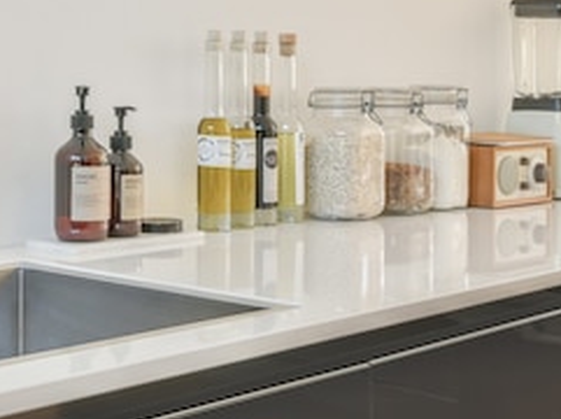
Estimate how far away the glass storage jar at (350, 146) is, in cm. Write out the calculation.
Edge pixels: (346, 88), (345, 221)
True size ≈ 21.9 cm
Apparent size = √((346 - 345)² + (221 - 88)²) = 133 px
Focal length ≈ 1220 px
Distance = focal length · true size / apparent size = 1220 · 21.9 / 133 = 200.9 cm
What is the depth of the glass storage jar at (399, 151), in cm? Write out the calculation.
Edge pixels: (398, 88), (413, 214)
True size ≈ 22.2 cm
Apparent size = √((413 - 398)² + (214 - 88)²) = 127 px
Distance = focal length · true size / apparent size = 1220 · 22.2 / 127 = 213.3 cm
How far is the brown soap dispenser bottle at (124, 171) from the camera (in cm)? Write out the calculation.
Edge pixels: (127, 105), (127, 237)
True size ≈ 18.3 cm
Apparent size = 237 - 105 = 132 px
Distance = focal length · true size / apparent size = 1220 · 18.3 / 132 = 169.1 cm
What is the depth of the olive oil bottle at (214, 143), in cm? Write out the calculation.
Edge pixels: (214, 30), (213, 232)
True size ≈ 30.4 cm
Apparent size = √((214 - 213)² + (232 - 30)²) = 202 px
Distance = focal length · true size / apparent size = 1220 · 30.4 / 202 = 183.6 cm
